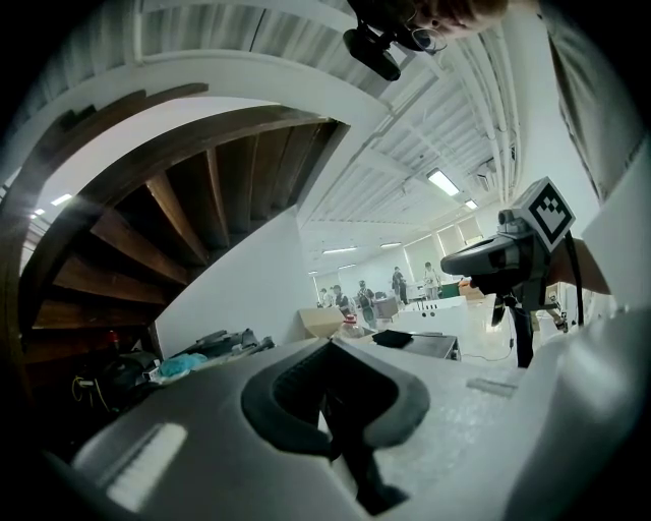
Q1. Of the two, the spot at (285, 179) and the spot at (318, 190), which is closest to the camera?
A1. the spot at (285, 179)

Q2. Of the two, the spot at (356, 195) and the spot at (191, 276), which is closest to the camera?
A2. the spot at (191, 276)

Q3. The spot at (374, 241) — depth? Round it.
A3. 4.7 m

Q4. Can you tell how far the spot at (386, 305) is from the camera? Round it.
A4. 4.7 m

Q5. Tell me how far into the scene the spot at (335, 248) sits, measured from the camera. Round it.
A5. 4.4 m

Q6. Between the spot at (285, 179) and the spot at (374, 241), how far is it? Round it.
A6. 3.9 m

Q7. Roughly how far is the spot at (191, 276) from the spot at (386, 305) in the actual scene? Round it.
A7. 4.9 m

